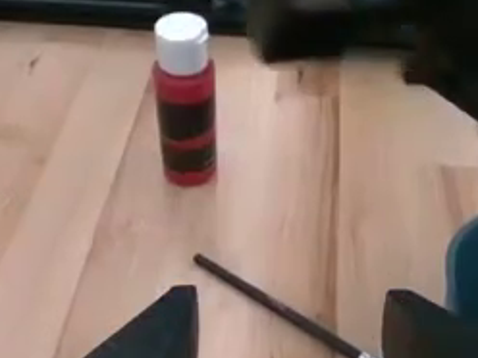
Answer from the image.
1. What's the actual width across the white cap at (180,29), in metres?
0.026 m
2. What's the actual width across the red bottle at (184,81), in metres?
0.031 m
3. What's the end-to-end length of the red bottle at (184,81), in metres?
0.097 m
